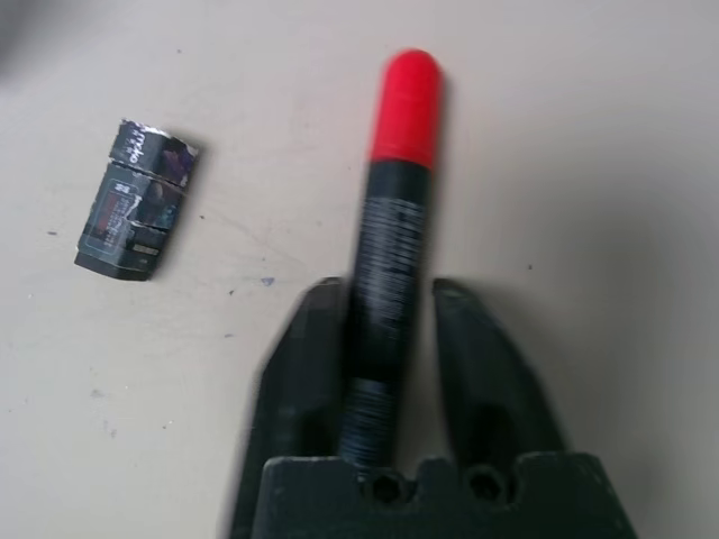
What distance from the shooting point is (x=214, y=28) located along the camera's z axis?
0.443 feet

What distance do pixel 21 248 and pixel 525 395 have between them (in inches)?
5.85

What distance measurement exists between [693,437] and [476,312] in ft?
0.214

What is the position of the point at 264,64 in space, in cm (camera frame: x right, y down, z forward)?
(-2.6, -6.1, 13.2)

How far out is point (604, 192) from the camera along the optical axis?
0.117 metres

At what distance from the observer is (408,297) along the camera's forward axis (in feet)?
0.379

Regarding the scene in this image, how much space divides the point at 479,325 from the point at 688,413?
0.203ft

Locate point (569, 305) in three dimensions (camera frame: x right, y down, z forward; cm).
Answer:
(5.7, 1.0, 11.6)

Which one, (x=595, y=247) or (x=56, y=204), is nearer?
(x=595, y=247)

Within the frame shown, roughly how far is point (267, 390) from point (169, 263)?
6.5cm

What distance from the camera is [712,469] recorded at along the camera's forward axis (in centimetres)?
10.9

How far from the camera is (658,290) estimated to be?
4.47 inches

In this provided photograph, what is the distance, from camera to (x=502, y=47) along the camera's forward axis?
0.407 ft

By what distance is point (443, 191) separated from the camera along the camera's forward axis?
4.86 inches

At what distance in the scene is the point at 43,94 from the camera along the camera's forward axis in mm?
141

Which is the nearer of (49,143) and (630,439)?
(630,439)

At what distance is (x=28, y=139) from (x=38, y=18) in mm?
41

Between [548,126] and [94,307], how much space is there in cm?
14.1

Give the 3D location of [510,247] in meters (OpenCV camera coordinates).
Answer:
(0.043, -0.005, 0.119)

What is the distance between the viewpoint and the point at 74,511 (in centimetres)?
12.6

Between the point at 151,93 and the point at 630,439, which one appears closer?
the point at 630,439
